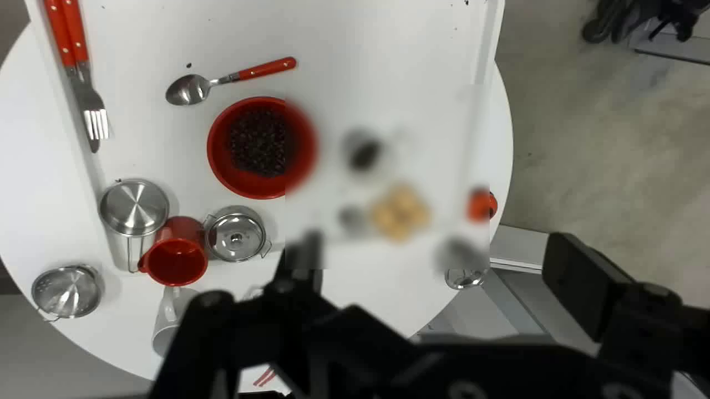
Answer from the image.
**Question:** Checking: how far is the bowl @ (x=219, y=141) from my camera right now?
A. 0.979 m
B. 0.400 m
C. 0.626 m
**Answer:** C

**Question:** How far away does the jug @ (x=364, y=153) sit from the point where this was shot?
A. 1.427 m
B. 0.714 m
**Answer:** B

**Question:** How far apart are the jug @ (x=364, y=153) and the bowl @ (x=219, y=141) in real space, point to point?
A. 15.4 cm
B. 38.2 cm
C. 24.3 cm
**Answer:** C

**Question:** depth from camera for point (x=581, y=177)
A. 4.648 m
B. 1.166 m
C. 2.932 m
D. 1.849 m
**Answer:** D

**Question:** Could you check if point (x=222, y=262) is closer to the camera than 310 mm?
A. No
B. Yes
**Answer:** A

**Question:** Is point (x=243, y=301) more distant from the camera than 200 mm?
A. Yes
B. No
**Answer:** B

